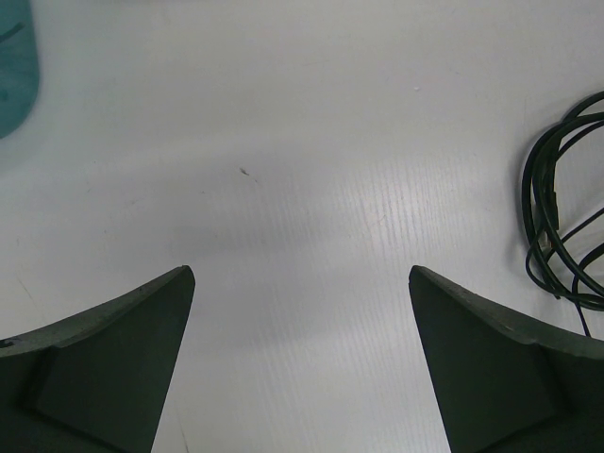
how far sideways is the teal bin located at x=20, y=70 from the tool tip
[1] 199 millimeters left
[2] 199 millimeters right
1

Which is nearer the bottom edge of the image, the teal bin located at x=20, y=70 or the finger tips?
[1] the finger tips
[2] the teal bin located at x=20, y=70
1

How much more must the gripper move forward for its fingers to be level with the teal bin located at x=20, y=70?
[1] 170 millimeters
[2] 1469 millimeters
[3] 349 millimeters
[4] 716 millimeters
1

